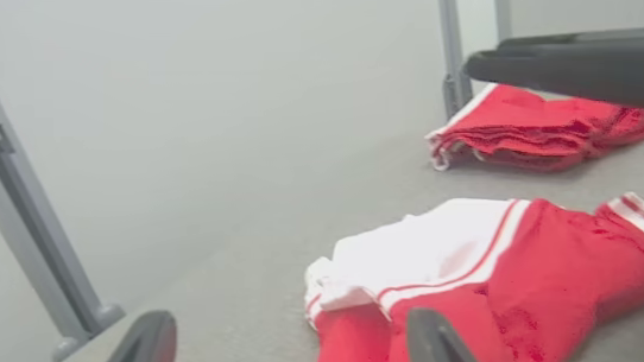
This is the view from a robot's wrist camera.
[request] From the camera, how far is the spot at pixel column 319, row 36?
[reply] 102.5 cm
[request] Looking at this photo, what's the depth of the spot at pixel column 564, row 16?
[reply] 118.0 cm
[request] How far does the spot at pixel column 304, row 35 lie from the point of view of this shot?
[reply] 100.1 cm
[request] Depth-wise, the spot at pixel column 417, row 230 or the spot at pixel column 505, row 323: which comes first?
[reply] the spot at pixel column 505, row 323
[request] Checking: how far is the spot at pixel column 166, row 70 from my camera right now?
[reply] 80.9 cm
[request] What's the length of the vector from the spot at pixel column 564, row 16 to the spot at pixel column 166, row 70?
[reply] 78.6 cm
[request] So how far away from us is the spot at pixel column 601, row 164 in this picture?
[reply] 49.6 cm
